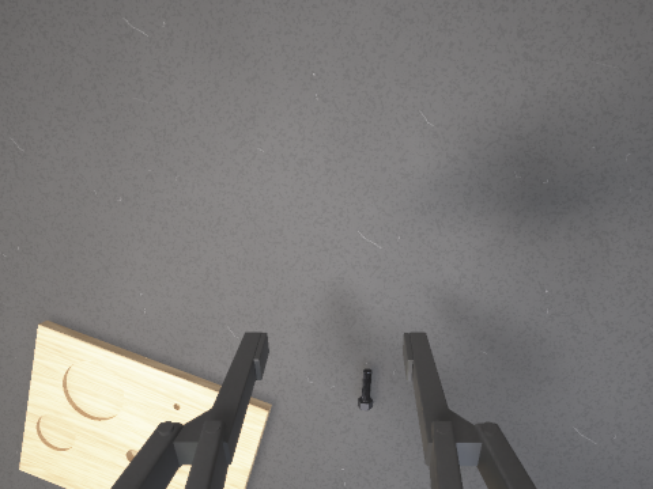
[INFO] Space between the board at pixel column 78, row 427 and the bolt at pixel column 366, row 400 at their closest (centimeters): 6.4
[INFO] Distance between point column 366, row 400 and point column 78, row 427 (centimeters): 22.9
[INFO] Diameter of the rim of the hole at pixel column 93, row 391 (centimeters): 5.0
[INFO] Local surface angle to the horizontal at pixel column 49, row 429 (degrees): 1
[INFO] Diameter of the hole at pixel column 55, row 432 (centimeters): 3.4
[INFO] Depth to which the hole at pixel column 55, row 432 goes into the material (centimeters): 0.3
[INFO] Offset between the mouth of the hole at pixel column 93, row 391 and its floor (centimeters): 0.4
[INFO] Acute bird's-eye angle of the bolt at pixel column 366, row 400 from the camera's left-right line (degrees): 87
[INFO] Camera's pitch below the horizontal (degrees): 72
